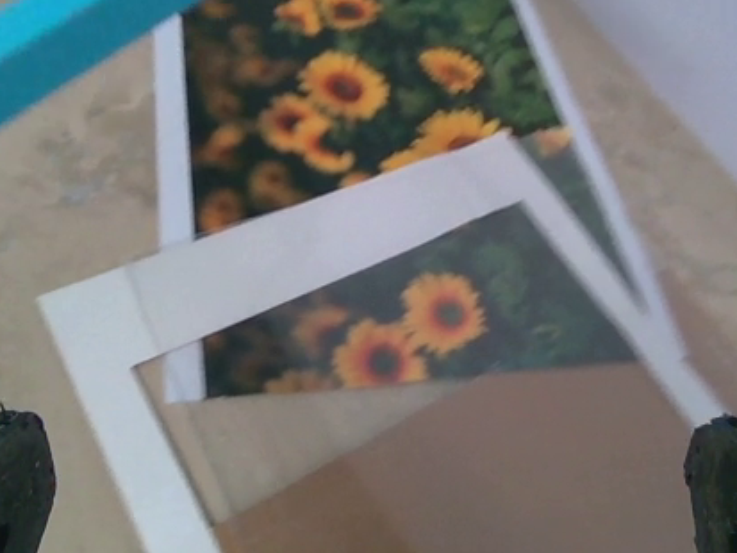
Of the surface at (398, 211) and the surface at (161, 311), the one in front from the camera's view is the surface at (161, 311).
The Euclidean distance from the surface at (423, 446) to the surface at (161, 311) measures 141 millimetres.
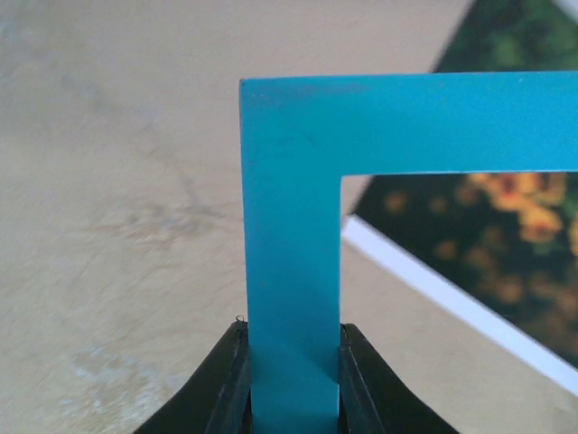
Of the surface at (306, 417) and the surface at (138, 47), the one in front from the camera's view is the surface at (306, 417).
The Euclidean distance from the surface at (352, 112) to the surface at (306, 417) measures 65 millimetres.
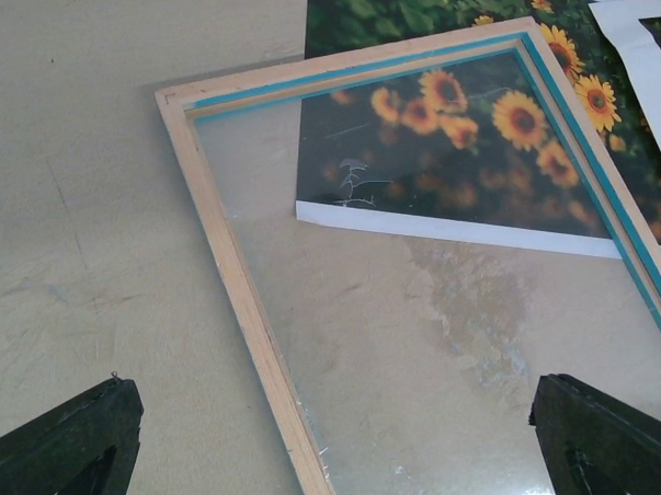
Of the surface at (580, 452) and the surface at (570, 114), the one in front from the camera's view is the surface at (580, 452).
The Euclidean distance from the surface at (270, 223) to the surface at (330, 84) measures 123 millimetres.
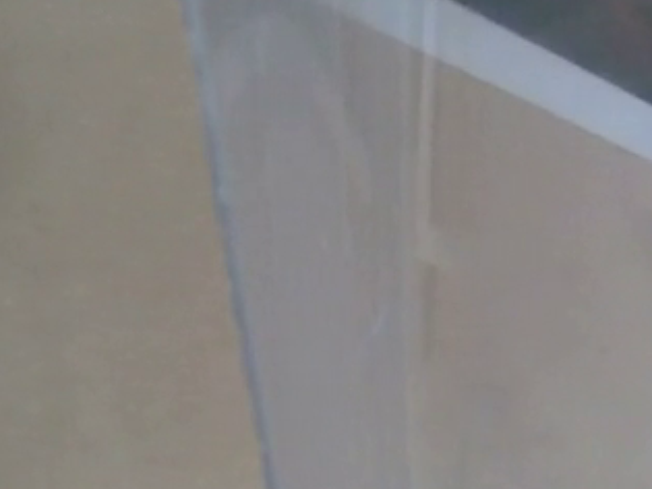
Of the surface at (415, 208) and the surface at (34, 355), the one in front from the camera's view is the surface at (34, 355).
The Euclidean distance from the surface at (439, 309) to the surface at (365, 79) measures 62 millimetres.
